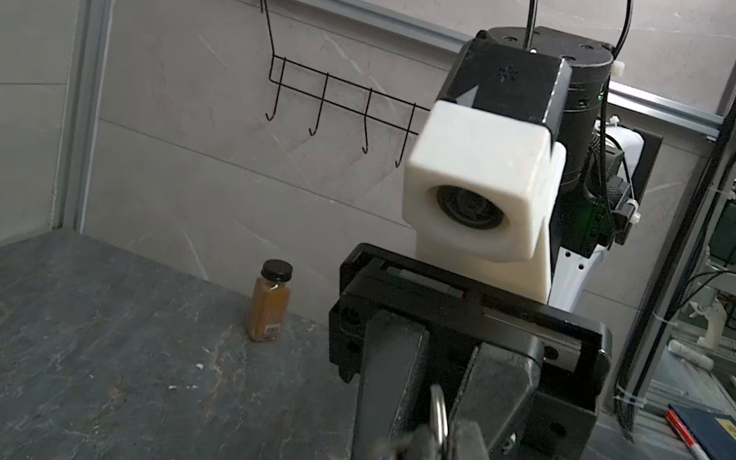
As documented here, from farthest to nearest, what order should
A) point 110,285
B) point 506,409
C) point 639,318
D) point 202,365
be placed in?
point 110,285 → point 639,318 → point 202,365 → point 506,409

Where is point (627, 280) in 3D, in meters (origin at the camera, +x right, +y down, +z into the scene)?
(0.425, 0.077, 0.717)

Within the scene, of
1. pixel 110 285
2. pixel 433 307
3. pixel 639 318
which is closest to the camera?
pixel 433 307

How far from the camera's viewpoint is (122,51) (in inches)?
34.26

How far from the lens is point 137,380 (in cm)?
62.9

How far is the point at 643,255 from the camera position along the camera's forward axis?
70.0 cm

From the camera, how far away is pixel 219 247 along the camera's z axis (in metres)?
0.920

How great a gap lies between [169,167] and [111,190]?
123mm

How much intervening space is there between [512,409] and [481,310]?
0.037 metres

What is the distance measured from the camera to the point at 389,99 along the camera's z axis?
2.492 feet

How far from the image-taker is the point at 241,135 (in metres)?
0.852

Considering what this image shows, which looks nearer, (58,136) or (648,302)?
(648,302)

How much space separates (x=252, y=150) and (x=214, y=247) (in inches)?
7.39

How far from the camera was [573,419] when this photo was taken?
16.9cm

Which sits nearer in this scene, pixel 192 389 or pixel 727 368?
pixel 192 389

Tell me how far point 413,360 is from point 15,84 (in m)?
0.863

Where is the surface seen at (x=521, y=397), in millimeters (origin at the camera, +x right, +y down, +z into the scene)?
(47, 47, 141)

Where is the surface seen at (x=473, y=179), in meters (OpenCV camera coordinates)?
(0.028, -0.012, 0.118)

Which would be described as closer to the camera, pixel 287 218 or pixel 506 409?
pixel 506 409

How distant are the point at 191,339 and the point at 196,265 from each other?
0.815 ft

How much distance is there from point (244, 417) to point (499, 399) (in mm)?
524

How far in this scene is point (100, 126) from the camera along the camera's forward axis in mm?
919

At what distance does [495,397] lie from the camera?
0.464 ft
